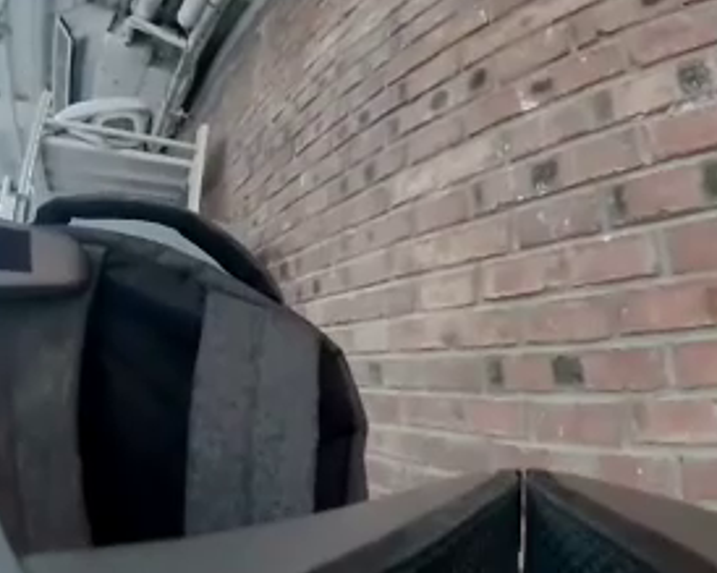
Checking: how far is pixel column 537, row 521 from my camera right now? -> 86 mm
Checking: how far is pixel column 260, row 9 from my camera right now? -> 1539 mm
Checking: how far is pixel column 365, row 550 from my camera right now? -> 69 mm
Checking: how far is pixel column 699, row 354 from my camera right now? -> 266 mm
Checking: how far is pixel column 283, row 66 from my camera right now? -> 1162 mm
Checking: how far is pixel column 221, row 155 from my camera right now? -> 1610 mm
